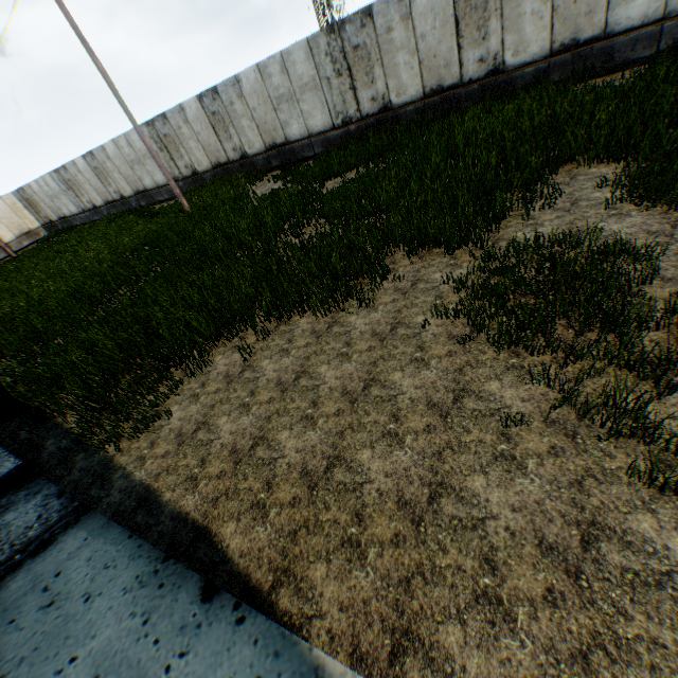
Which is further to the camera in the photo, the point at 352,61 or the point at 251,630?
the point at 352,61

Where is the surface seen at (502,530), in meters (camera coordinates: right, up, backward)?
(1.16, -1.36, -2.40)

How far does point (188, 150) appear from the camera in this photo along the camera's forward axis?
17.3 m

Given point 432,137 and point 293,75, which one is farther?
point 293,75

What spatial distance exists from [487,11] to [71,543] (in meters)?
14.8

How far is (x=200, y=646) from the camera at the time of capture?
240 centimetres

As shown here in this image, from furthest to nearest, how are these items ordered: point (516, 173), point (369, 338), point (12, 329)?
point (12, 329) > point (516, 173) > point (369, 338)

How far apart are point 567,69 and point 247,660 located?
14451 mm

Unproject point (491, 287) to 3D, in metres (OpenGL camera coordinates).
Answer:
(1.89, 0.64, -4.21)

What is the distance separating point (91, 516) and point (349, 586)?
10.2 ft

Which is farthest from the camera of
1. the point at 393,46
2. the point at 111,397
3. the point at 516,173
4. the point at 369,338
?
the point at 393,46

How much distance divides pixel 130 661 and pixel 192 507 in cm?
118

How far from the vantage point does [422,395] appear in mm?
3510

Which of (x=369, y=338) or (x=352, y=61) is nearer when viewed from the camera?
(x=369, y=338)

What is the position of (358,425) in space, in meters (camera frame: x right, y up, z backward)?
(0.20, -0.89, -3.50)

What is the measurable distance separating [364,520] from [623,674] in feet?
5.38

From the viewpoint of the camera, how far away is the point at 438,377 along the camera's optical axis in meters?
3.62

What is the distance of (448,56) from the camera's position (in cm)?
1072

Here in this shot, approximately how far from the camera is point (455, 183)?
671 cm

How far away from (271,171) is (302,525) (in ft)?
55.6

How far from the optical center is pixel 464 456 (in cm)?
289

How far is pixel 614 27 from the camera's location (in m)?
8.96

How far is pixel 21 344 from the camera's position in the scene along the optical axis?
8.44 metres
